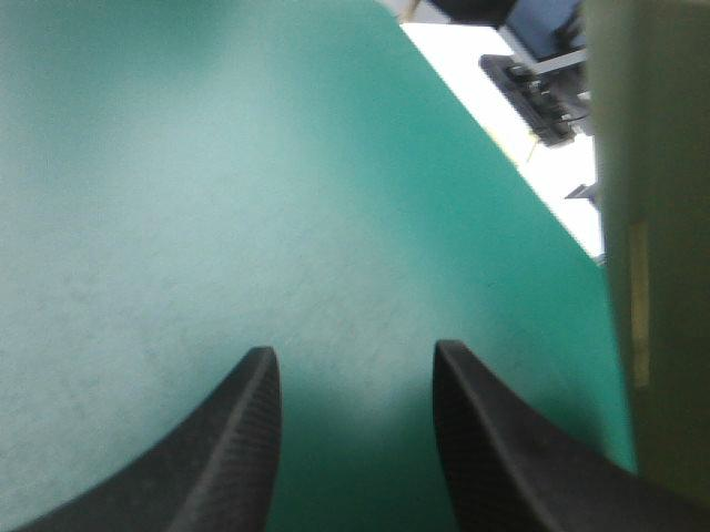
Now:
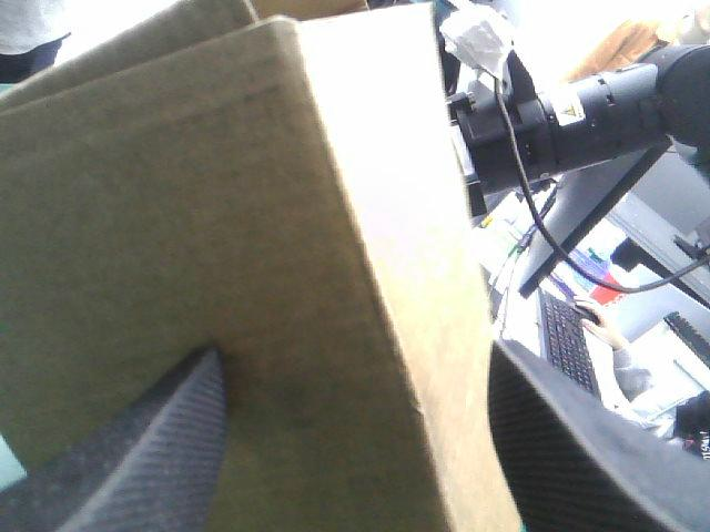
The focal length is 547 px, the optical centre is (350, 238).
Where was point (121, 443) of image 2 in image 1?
on the gripper
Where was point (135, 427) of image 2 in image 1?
on the gripper
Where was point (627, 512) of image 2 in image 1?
on the gripper
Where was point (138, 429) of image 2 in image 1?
on the gripper
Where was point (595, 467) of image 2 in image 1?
on the gripper
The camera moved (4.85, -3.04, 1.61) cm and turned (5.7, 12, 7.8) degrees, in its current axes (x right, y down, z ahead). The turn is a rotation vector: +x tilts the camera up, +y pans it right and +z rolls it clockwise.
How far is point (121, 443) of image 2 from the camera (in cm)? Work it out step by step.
In image 1: it moves with the camera, so can't triangulate
Depth ~ 8.0 cm
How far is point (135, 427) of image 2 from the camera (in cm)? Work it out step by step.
In image 1: it moves with the camera, so can't triangulate
Depth ~ 8.5 cm
